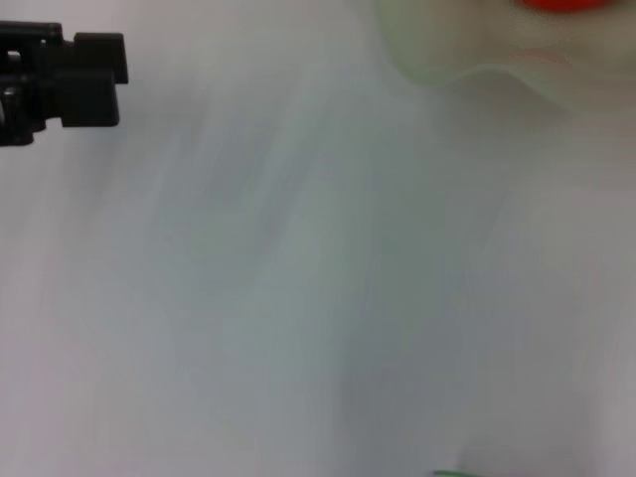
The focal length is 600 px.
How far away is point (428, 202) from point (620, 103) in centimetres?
8.2

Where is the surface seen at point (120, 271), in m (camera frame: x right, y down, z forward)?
(-0.122, 0.019, 0.363)

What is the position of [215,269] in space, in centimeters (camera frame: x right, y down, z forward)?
(-5.9, 1.6, 32.2)

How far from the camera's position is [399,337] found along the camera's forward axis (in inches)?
10.09

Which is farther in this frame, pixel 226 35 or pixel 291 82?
pixel 226 35

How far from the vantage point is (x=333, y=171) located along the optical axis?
0.961 ft

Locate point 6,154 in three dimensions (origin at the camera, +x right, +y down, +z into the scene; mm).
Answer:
(-241, -65, 460)

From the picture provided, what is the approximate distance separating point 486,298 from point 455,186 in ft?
0.164

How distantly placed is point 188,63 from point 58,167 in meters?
0.128

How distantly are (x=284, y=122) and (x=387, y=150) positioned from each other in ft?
0.215

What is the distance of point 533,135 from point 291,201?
0.390 feet

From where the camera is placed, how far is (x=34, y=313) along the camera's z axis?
400 millimetres

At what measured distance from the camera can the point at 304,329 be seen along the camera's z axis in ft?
0.929

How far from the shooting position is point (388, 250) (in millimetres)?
268

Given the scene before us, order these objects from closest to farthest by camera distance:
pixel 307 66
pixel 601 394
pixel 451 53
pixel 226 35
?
1. pixel 601 394
2. pixel 451 53
3. pixel 307 66
4. pixel 226 35

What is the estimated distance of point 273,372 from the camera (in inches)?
11.34

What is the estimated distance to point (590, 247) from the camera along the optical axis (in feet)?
0.730

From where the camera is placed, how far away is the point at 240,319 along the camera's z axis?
30.5cm

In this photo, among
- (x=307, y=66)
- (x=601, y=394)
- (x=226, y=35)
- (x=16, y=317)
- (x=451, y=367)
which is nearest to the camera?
(x=601, y=394)

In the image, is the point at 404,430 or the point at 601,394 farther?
the point at 404,430

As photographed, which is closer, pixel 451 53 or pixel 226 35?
pixel 451 53

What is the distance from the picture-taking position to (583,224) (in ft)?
0.740

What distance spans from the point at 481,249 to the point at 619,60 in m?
0.088
